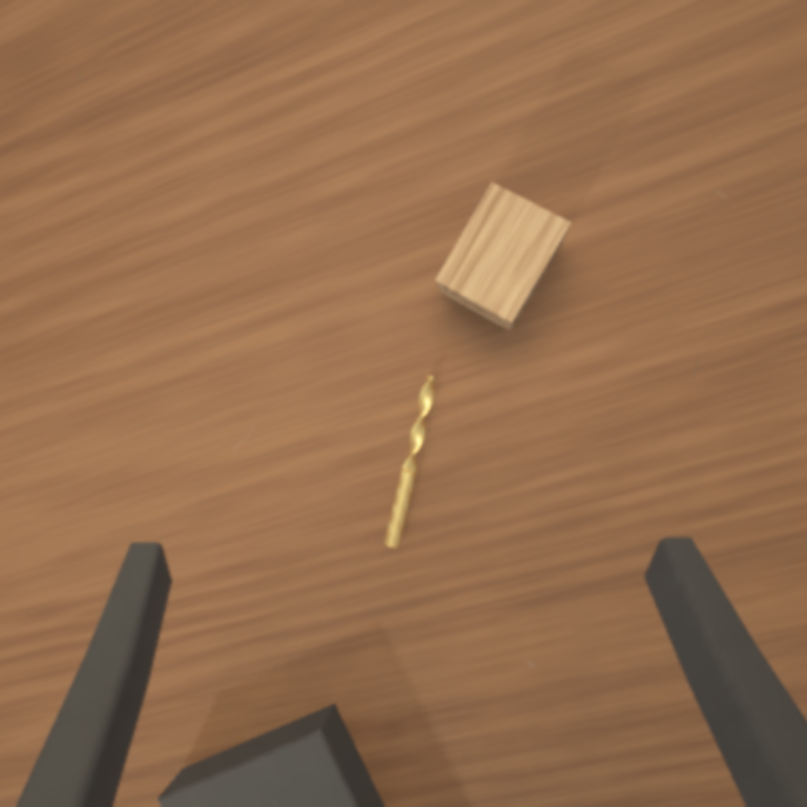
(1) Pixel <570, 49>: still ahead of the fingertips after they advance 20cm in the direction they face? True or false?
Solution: False
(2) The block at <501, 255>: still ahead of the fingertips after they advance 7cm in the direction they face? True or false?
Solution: True
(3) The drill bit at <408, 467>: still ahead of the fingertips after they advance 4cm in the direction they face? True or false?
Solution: True
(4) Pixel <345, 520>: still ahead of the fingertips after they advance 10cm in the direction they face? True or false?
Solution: False
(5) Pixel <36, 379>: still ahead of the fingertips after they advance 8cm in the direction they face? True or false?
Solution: True
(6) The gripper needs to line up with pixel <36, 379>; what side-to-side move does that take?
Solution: Left 4.9in
